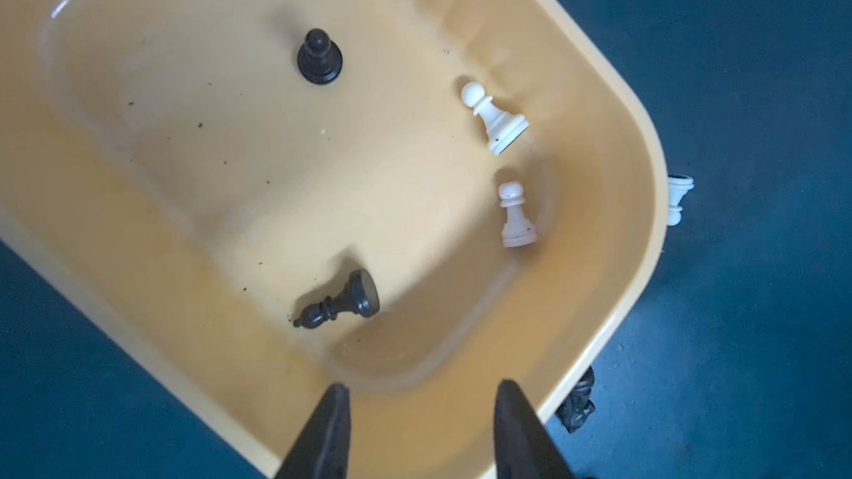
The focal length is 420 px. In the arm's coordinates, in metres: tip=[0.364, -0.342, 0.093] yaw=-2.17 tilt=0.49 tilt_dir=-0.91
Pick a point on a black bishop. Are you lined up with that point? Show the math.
Black bishop: at (339, 303)
Spot straight below the gripper: (387, 300)
Error right in the picture ≈ -0.021 m
Error up in the picture ≈ 0.000 m
Picture right, in the arm's axes = (cos(yaw), sin(yaw)) = (cos(-2.17), sin(-2.17)) = (-0.564, -0.826)
Picture up, in the arm's axes = (-sin(yaw), cos(yaw)) = (0.826, -0.564)
Move = error right · picture right + error up · picture up = -0.021 · (-0.564, -0.826) + 0.000 · (0.826, -0.564) = (0.012, 0.017) m
Target = tip + move = (0.364, -0.342) + (0.012, 0.017) = (0.376, -0.325) m
Length of the move = √(0.012² + 0.017²) = 0.021 m
Lined up (within 0.02 m)? 0.021 ≥ 0.02, so no
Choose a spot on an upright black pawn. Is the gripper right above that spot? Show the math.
Upright black pawn: at (319, 57)
Spot straight below the gripper: (387, 300)
Error right in the picture ≈ -0.029 m
Error up in the picture ≈ 0.095 m
Picture right, in the arm's axes = (cos(yaw), sin(yaw)) = (cos(-2.17), sin(-2.17)) = (-0.564, -0.826)
Picture up, in the arm's axes = (-sin(yaw), cos(yaw)) = (0.826, -0.564)
Move = error right · picture right + error up · picture up = -0.029 · (-0.564, -0.826) + 0.095 · (0.826, -0.564) = (0.095, -0.030) m
Target = tip + move = (0.364, -0.342) + (0.095, -0.030) = (0.459, -0.372) m
Length of the move = √(0.095² + (-0.030)²) = 0.100 m
Lined up (within 0.02 m)? 0.100 ≥ 0.02, so no
